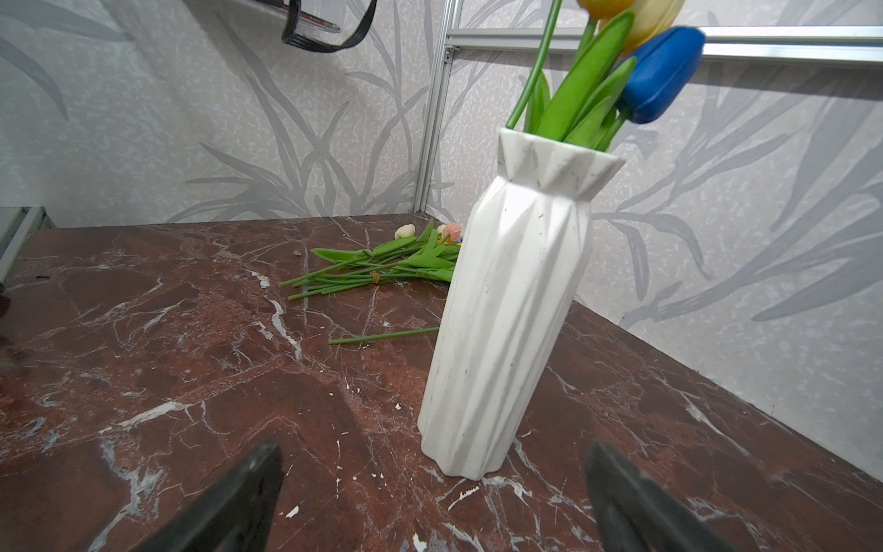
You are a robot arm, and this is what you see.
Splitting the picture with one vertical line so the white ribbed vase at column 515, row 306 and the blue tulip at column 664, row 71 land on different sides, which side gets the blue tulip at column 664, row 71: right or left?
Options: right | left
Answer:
right
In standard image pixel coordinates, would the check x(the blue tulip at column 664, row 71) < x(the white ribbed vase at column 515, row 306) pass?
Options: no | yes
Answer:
no
